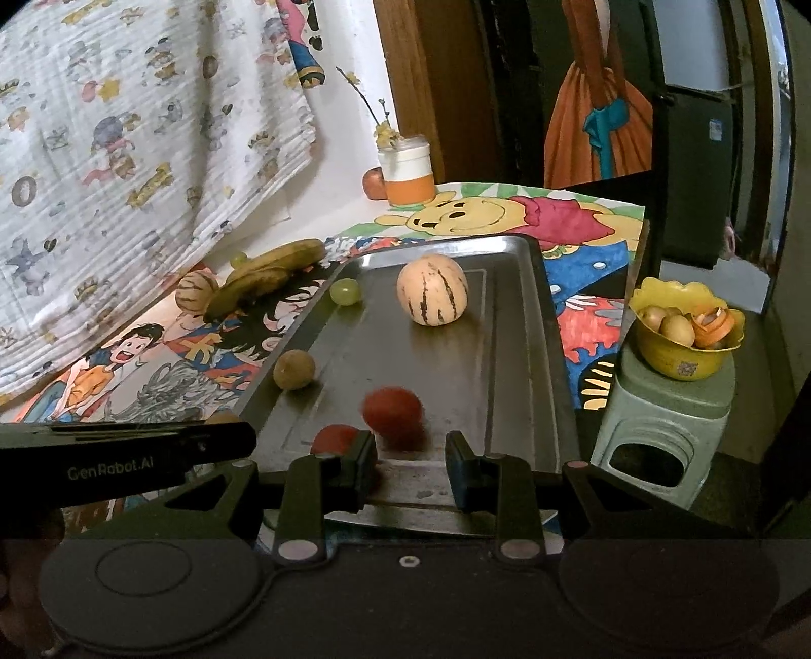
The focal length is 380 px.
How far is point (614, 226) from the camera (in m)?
0.396
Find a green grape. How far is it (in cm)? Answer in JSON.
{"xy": [345, 292], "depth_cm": 33.0}
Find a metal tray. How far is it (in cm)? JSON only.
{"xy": [512, 365], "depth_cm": 23.1}
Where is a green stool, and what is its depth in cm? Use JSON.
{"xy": [669, 416], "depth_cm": 51.4}
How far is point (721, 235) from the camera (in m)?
1.342
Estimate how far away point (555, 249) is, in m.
0.332
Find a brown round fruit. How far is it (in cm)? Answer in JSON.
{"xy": [294, 370], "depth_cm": 24.3}
